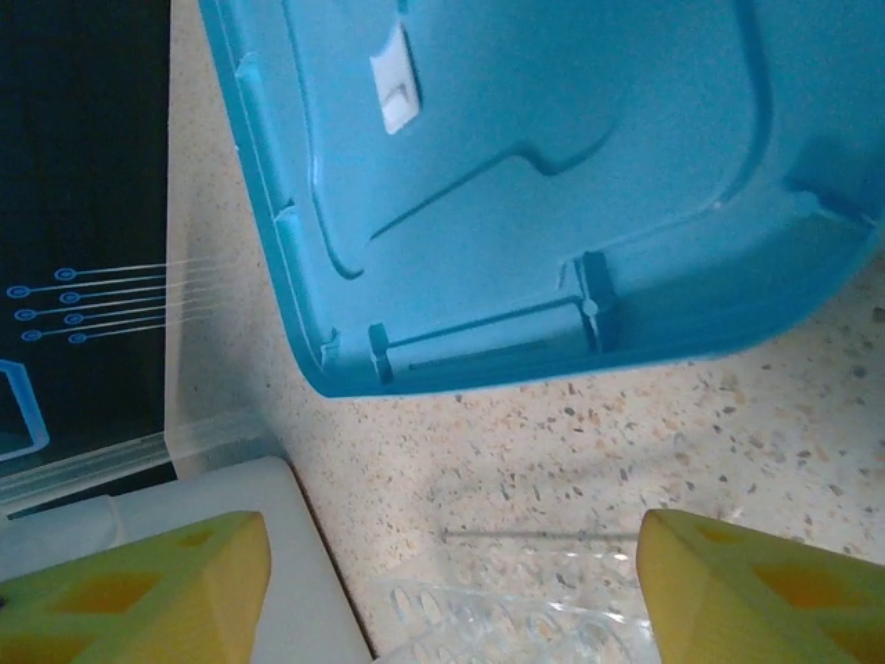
the rack at (x=498, y=609) left/right from fingers (millimeters; count right as positive): 19
the flat blue plastic lid at (x=553, y=181) in-plane gripper correction (millimeters; positive means right and down): (25, -48)
the rack at (x=498, y=609) camera depth (millimeters): 203
forward distance from the jaw tips along the approach axis to the flat blue plastic lid at (x=553, y=181) (millimeters): 68
